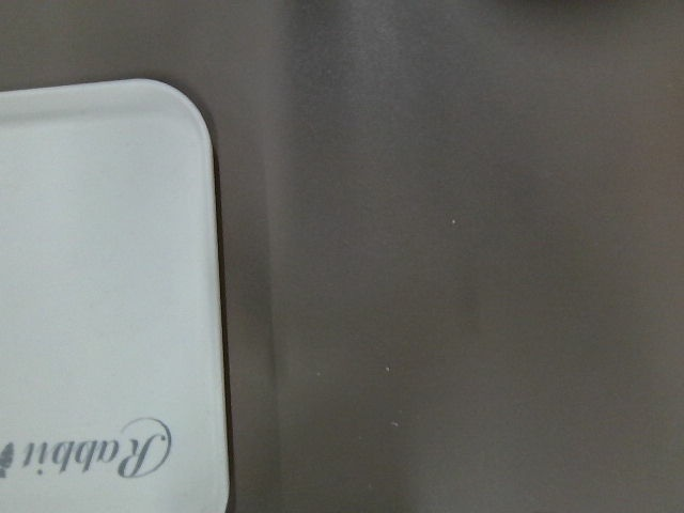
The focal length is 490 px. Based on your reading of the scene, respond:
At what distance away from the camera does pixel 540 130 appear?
232 mm

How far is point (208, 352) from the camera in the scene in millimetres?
236

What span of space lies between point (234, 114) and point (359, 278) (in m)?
0.100

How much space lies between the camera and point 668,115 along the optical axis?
0.748 ft

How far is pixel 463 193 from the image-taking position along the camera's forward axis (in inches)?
9.16

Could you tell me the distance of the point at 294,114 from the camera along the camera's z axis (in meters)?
0.239

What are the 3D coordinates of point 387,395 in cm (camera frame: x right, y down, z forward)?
(2.1, 6.6, 23.1)

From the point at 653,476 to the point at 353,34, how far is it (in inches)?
9.74

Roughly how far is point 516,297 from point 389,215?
0.230ft

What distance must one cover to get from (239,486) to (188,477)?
2.5cm

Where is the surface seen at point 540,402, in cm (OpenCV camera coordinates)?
(9.0, 6.8, 22.7)

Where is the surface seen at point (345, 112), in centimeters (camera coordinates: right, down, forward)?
(0.1, -6.8, 23.8)

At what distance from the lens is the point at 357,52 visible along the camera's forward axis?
238 millimetres

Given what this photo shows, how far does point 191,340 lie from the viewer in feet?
0.776

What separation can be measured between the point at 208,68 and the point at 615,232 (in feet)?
0.683

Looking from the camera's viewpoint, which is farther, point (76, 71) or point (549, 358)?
point (76, 71)

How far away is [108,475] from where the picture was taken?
23.6cm

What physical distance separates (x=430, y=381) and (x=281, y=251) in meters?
0.093

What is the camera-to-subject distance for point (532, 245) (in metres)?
0.230
